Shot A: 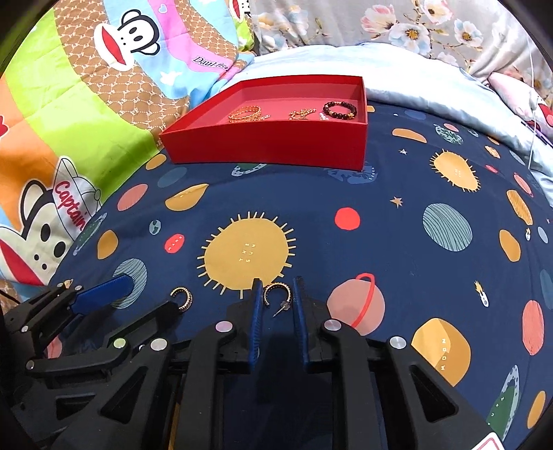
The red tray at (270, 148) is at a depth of 0.197 m.
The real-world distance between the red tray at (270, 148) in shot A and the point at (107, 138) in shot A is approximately 0.272 m.
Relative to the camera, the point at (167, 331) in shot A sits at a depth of 0.119 m.
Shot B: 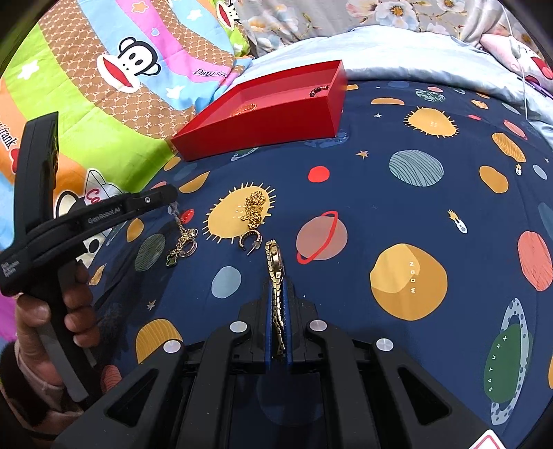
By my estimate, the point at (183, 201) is 0.236 m from the camera.
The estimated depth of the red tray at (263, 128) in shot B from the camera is 0.224 m.
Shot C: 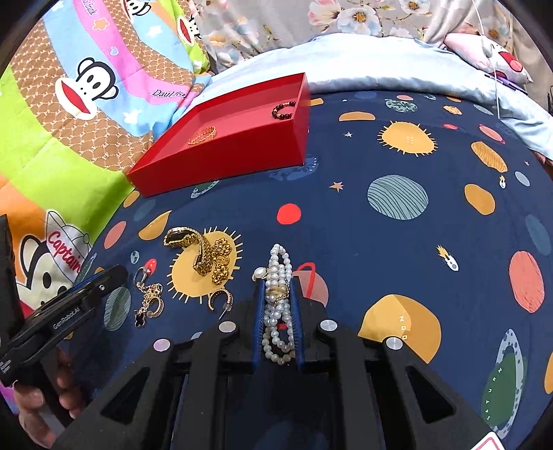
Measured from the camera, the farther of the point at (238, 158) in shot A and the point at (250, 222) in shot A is the point at (238, 158) in shot A.
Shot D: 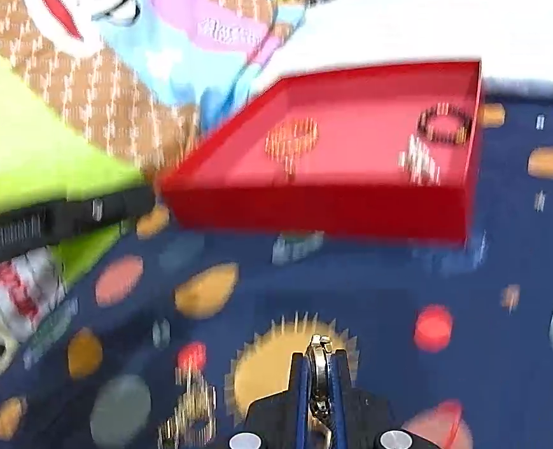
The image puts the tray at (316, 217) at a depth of 0.261 m.
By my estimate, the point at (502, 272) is 0.195 m from the camera.
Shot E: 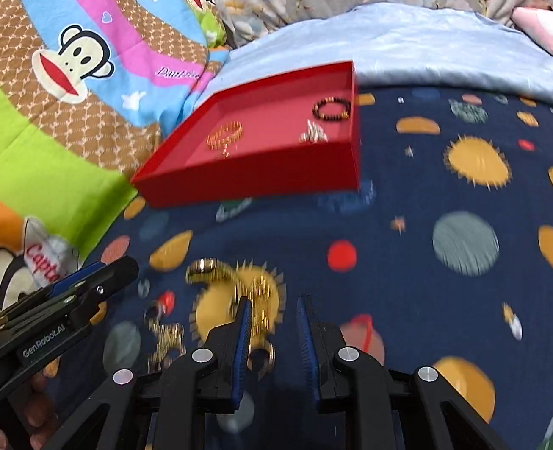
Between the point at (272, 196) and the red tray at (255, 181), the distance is 0.022 m.
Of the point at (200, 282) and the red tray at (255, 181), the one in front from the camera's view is the point at (200, 282).
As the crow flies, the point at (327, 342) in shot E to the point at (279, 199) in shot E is 0.159 m.
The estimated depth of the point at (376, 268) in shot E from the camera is 0.154 m.
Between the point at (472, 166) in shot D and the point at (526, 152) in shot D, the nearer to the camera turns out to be the point at (472, 166) in shot D.
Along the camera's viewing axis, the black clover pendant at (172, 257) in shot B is 0.182 m out.
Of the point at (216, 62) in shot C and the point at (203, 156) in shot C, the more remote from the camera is the point at (216, 62) in shot C.
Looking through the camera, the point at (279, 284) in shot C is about 0.114 m away.
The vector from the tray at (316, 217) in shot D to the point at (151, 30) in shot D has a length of 0.484 m.
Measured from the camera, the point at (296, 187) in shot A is 0.183 m away.
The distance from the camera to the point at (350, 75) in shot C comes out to 0.296 m.
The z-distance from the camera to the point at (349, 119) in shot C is 0.241 m.
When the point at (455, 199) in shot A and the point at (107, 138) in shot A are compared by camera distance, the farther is the point at (107, 138) in shot A.
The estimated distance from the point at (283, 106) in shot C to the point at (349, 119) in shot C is 0.137 m.
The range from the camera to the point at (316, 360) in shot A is 0.064 m.
